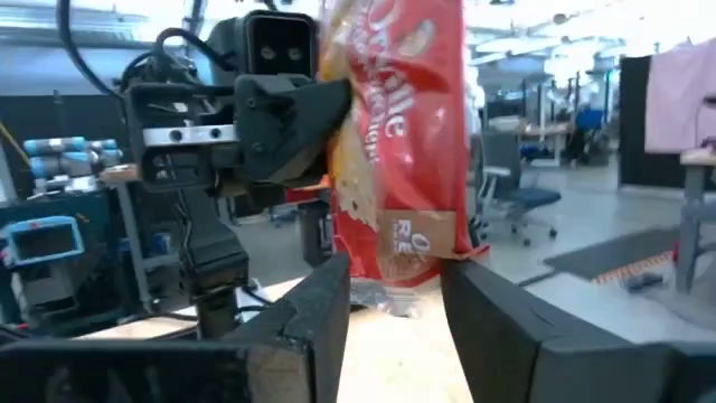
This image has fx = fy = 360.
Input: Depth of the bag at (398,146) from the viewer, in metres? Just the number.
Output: 0.11
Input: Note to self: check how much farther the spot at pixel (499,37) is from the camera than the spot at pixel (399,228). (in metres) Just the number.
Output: 4.64
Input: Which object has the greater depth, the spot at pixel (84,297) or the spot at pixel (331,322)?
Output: spot at pixel (84,297)
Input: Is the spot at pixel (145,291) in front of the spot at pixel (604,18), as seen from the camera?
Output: Yes.
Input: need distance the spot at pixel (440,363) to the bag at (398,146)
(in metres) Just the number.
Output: 0.40
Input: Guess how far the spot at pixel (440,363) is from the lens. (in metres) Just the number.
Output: 0.43
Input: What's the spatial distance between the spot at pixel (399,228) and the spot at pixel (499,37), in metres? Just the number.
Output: 5.45
